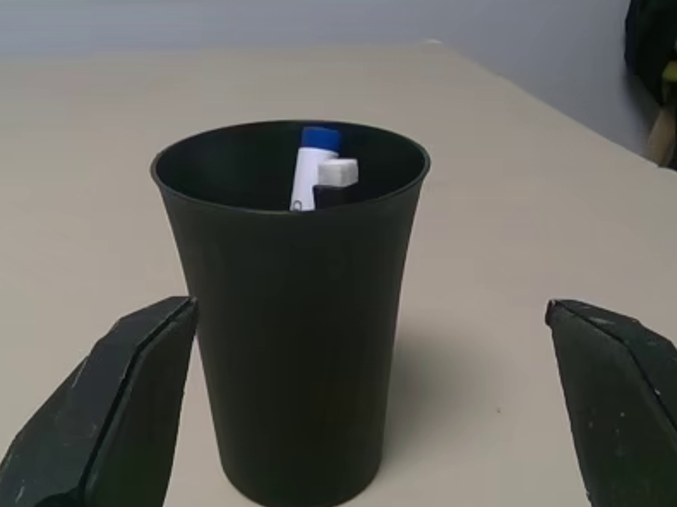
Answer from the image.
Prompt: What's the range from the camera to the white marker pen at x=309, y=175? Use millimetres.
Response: ~235 millimetres

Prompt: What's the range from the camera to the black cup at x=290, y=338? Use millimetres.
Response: ~195 millimetres

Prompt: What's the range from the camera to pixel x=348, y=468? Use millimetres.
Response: ~230 millimetres

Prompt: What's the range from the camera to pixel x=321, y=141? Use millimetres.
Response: ~237 millimetres

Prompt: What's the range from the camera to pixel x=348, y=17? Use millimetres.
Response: ~1401 millimetres

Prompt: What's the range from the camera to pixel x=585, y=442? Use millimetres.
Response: ~111 millimetres

